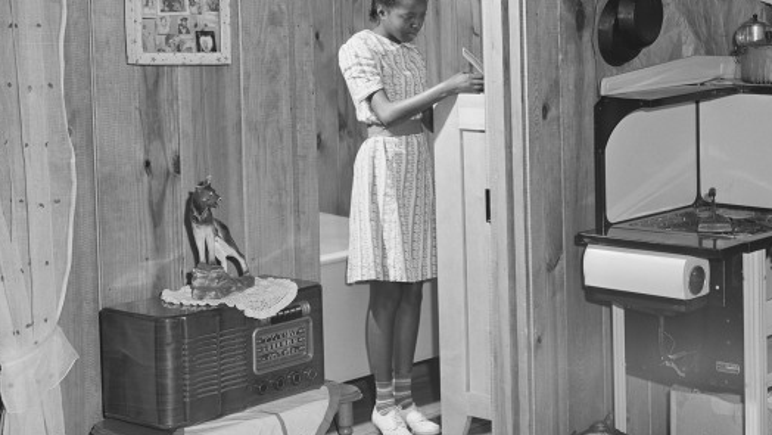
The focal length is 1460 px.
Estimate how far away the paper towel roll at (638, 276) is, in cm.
389.1
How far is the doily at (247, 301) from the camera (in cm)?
305.5
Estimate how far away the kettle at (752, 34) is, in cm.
449.6
